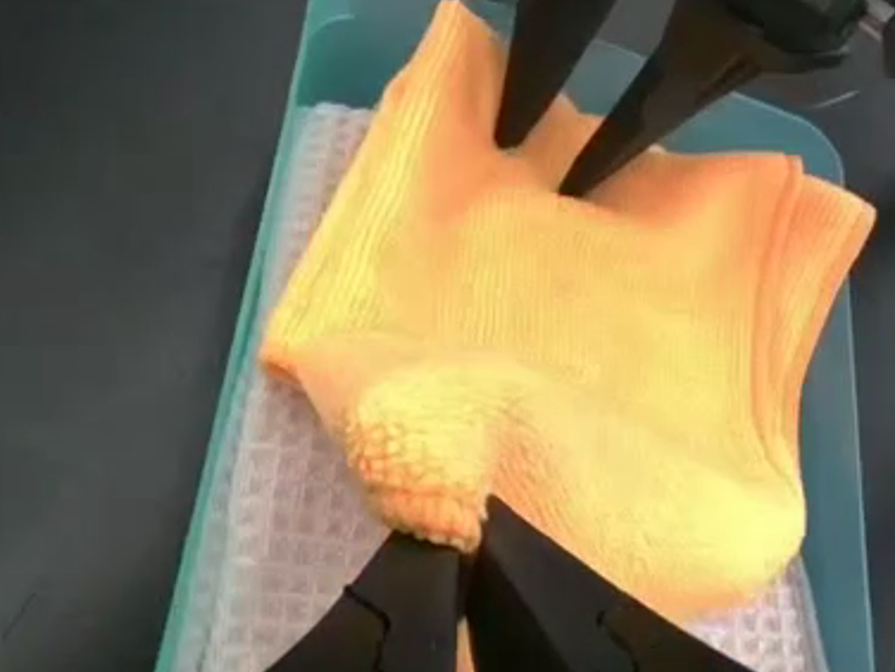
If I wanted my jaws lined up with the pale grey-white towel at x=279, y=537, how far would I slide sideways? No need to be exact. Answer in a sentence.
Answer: The lateral move that lines the hand up with the pale grey-white towel at x=279, y=537 is 4 centimetres left.
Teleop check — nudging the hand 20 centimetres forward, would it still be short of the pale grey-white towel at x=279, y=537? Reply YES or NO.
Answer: NO
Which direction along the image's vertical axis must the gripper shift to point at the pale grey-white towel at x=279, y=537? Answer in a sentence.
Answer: For pointing at the pale grey-white towel at x=279, y=537, the required shift in the wrist image is down.
